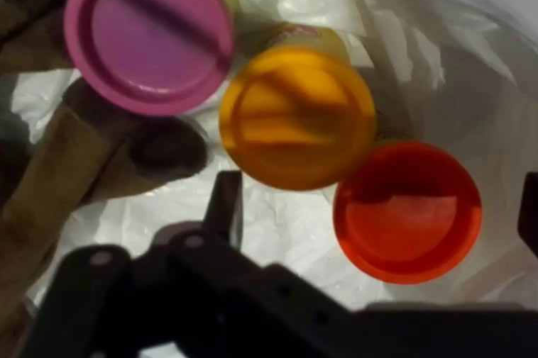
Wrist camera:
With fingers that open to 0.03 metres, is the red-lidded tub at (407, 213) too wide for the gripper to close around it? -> yep
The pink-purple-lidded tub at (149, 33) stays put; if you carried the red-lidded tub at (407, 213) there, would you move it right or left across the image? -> left
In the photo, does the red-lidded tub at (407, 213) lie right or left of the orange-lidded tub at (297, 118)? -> right
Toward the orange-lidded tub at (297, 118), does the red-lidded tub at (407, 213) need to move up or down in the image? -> up
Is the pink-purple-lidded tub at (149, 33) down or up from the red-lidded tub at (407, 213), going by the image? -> up
